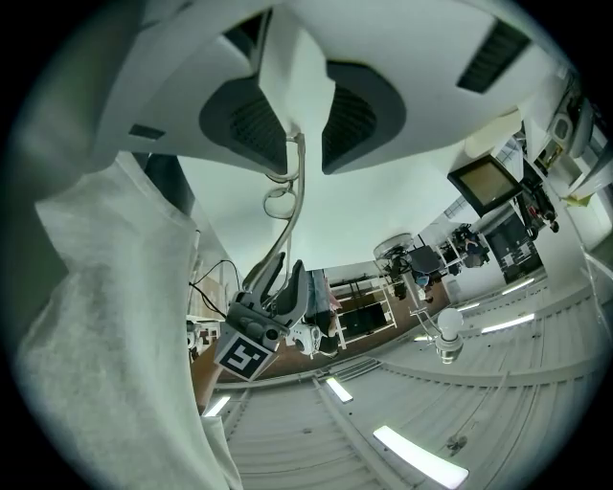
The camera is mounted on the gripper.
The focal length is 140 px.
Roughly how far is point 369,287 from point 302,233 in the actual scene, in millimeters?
4897 millimeters
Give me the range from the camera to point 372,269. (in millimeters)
Close to 3943 millimeters.
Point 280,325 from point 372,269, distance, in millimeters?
Straight line: 4213 millimeters.
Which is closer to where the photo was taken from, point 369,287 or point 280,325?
Point 280,325, I think.
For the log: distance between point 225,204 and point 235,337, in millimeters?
It comes to 190 millimeters.
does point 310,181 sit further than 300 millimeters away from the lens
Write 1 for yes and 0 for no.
0
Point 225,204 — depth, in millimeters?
It's 191 millimeters away.
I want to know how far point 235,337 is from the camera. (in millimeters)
It's 168 millimeters away.
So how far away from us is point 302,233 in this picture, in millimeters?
Estimated at 305 millimeters.
